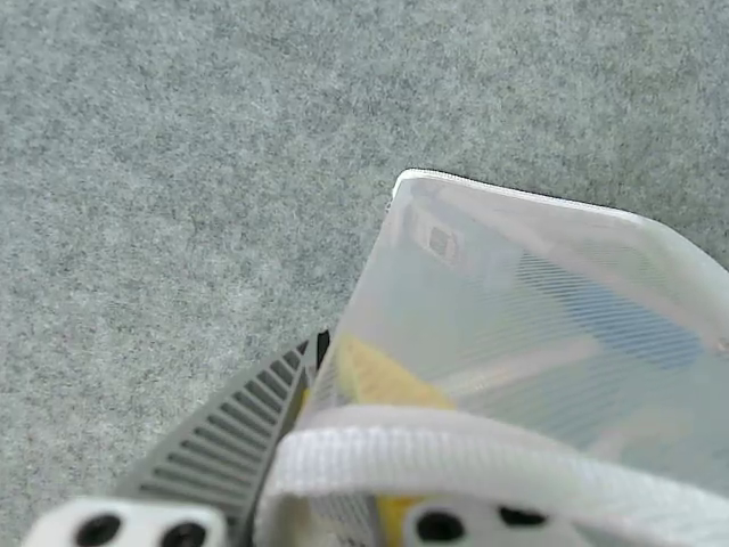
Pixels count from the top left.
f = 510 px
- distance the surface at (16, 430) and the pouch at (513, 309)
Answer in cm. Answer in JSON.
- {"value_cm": 22.5}
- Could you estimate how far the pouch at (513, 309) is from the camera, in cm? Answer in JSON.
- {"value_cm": 18.0}
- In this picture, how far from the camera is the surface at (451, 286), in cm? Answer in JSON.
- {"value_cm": 17.4}
